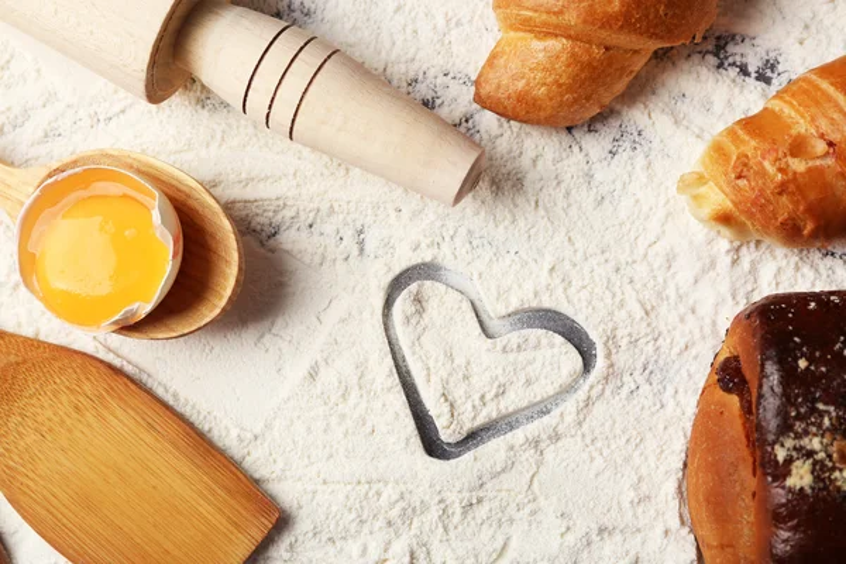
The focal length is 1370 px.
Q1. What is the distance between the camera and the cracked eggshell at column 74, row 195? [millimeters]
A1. 365 mm

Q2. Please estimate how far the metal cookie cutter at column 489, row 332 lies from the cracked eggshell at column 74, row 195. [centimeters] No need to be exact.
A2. 12 cm

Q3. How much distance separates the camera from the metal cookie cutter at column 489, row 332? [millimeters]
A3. 385 mm

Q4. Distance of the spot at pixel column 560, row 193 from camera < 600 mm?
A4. yes

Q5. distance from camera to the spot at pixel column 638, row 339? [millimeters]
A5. 380 mm

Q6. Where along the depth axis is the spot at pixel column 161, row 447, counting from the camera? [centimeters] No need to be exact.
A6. 38 cm

